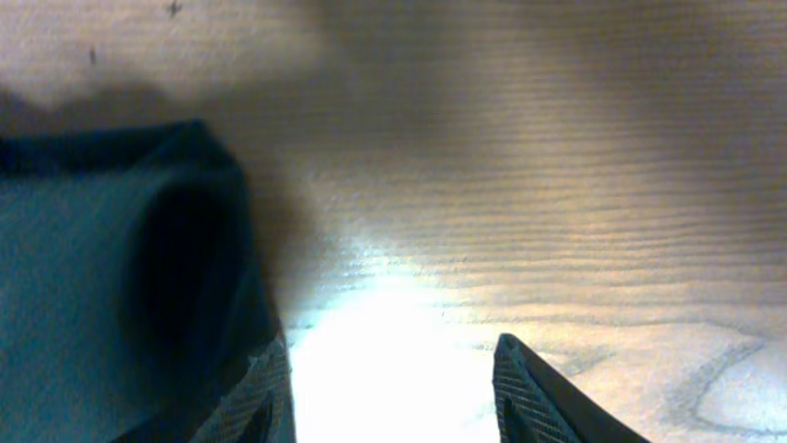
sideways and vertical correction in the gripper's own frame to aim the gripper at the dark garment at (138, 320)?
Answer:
Left by 11 centimeters; down by 4 centimeters.
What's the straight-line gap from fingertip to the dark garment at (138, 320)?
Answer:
13 centimeters.
